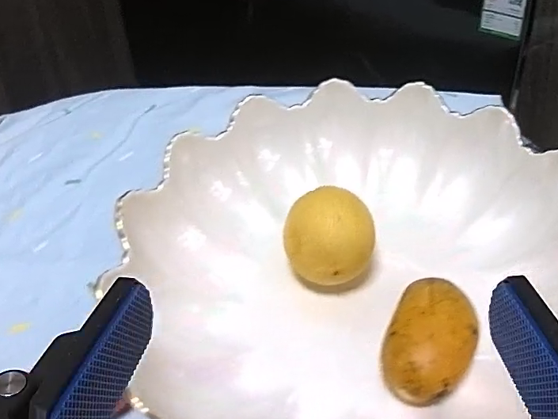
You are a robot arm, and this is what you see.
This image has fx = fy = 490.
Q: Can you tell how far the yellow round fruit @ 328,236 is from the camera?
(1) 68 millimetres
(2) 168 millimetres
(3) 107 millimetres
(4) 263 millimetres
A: (4) 263 millimetres
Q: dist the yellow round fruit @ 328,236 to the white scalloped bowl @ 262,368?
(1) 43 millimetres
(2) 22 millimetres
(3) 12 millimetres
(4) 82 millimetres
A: (4) 82 millimetres
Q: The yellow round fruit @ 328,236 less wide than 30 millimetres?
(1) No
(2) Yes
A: (1) No
